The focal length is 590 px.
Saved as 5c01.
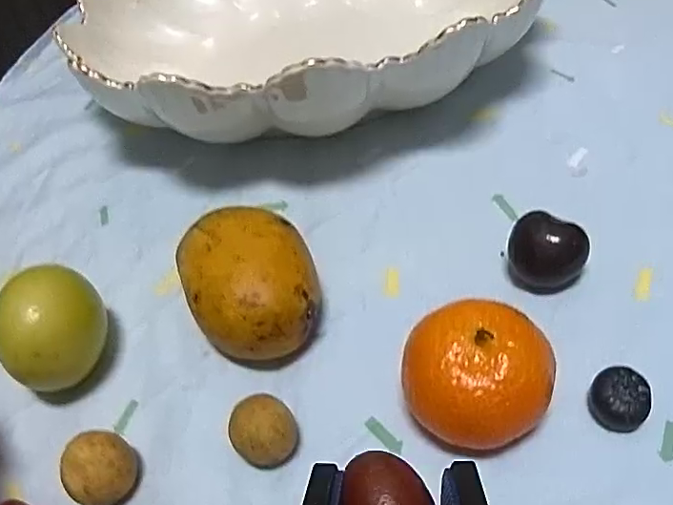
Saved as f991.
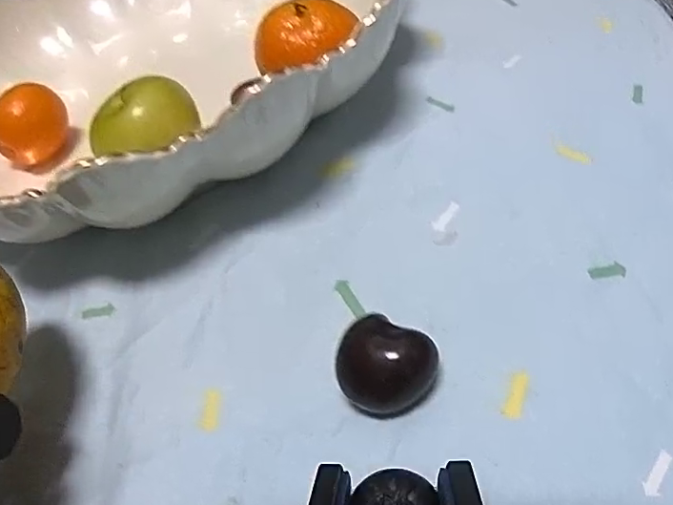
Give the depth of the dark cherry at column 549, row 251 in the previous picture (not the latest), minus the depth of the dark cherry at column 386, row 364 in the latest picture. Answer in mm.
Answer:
38 millimeters.
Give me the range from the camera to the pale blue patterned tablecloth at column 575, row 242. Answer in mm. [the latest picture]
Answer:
203 millimeters.
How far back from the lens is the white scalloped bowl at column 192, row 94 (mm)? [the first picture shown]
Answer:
209 millimeters.
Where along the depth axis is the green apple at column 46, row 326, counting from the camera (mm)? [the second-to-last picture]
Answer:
182 millimeters.
